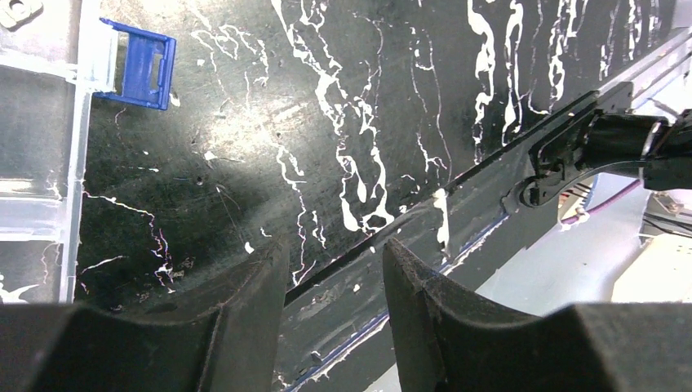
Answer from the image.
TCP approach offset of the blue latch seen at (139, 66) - 34 mm
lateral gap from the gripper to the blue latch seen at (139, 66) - 69 mm to the left
